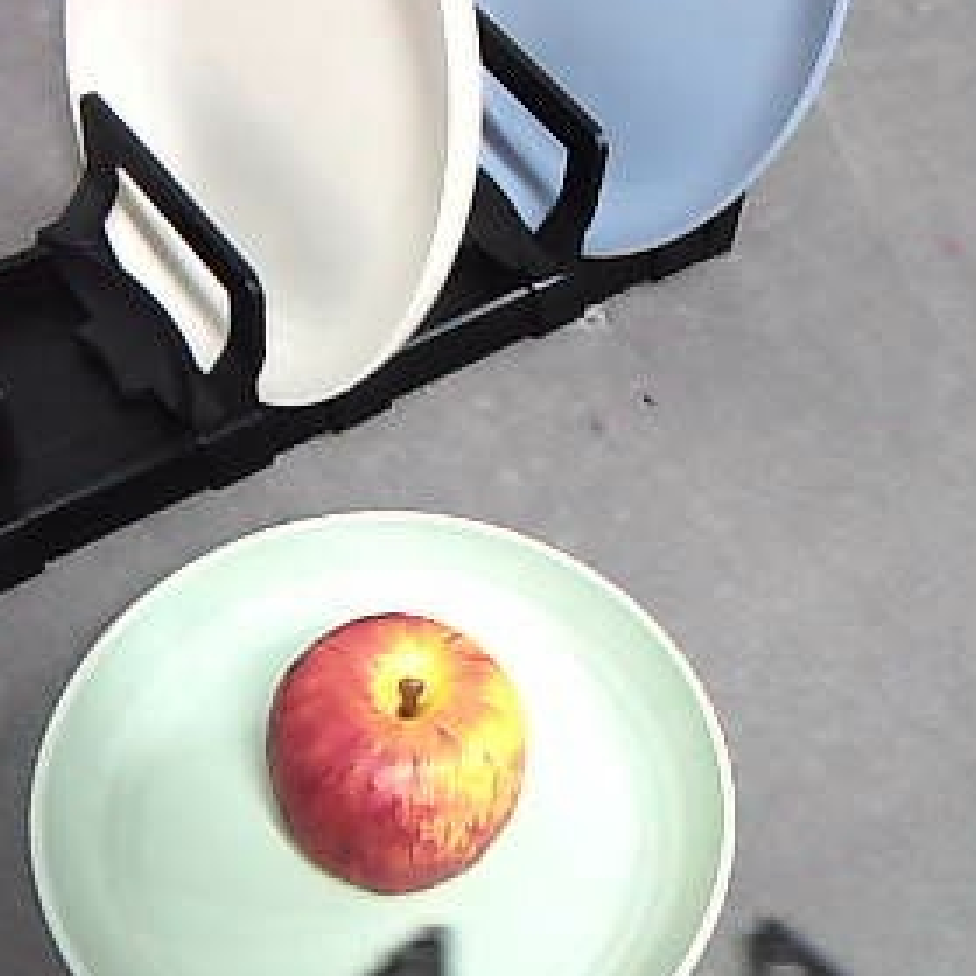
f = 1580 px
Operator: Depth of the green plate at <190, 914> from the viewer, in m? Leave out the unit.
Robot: 0.449
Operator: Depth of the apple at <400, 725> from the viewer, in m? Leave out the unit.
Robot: 0.420
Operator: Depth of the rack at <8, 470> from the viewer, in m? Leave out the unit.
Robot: 0.478
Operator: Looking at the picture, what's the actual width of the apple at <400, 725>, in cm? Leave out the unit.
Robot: 6.9
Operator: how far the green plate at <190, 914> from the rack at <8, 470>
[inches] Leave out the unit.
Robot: 5.7
